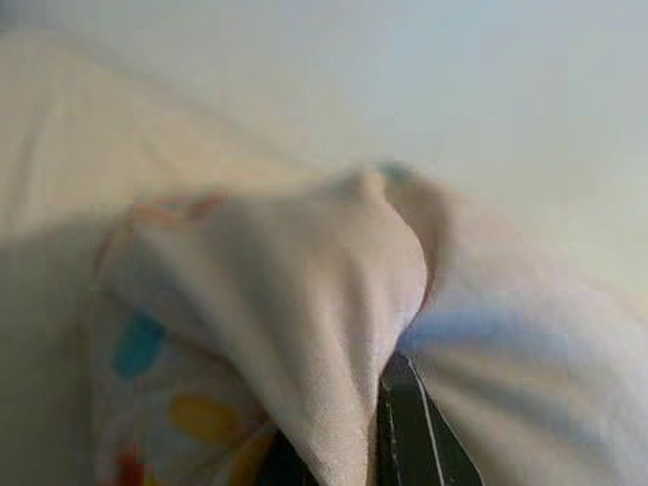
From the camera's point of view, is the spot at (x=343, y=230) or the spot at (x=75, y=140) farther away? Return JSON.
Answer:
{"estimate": "spot at (x=75, y=140)"}
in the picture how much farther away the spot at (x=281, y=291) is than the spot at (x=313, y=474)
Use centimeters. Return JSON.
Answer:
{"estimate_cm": 2.2}
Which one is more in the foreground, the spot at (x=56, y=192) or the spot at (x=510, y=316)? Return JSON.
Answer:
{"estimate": "spot at (x=510, y=316)"}
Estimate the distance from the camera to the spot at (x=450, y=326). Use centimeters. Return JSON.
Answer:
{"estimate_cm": 11.7}
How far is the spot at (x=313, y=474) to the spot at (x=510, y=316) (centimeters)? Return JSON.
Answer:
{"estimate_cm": 6.2}
